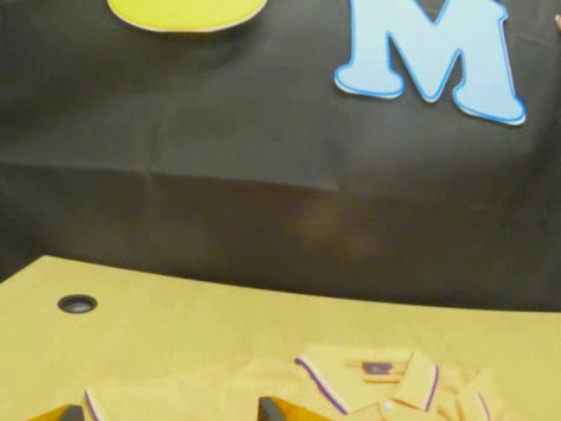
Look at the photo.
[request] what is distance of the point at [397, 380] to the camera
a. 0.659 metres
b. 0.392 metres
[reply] b
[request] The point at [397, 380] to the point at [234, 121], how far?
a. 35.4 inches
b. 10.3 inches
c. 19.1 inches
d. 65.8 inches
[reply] c
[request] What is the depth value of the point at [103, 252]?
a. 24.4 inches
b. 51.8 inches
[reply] a
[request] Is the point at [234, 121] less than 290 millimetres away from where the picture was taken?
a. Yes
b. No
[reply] b
